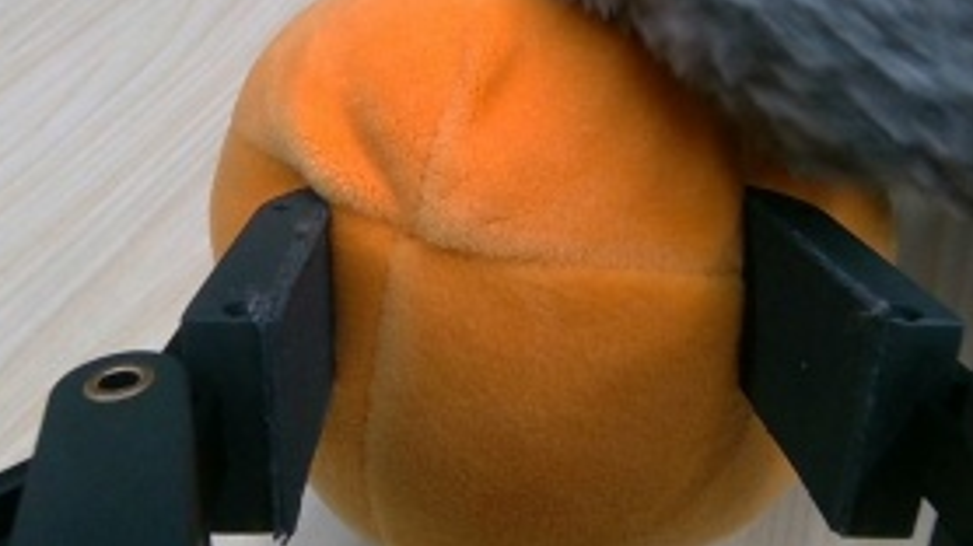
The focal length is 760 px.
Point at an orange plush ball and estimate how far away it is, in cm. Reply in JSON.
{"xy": [512, 295], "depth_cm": 8.3}
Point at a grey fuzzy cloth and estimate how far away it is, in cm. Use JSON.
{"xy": [883, 33], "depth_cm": 9.3}
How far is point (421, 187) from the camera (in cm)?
8.5
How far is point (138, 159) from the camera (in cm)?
27.0
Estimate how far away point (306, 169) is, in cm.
9.1
